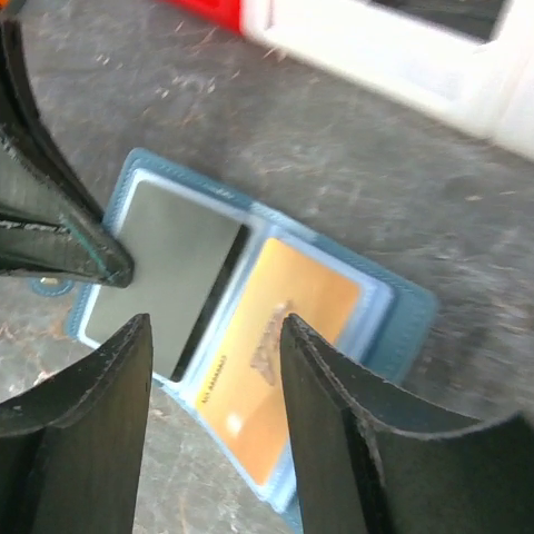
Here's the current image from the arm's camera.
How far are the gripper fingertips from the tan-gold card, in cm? 5.0 cm
